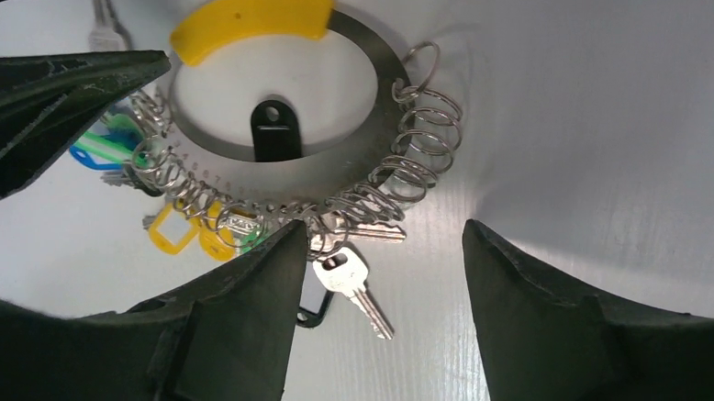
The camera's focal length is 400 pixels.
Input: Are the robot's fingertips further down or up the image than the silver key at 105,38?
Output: down
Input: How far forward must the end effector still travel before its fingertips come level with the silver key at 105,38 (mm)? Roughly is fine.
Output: 93
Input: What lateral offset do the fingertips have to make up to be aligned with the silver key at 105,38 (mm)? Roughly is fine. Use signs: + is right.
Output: -135
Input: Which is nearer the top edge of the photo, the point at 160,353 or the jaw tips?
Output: the jaw tips
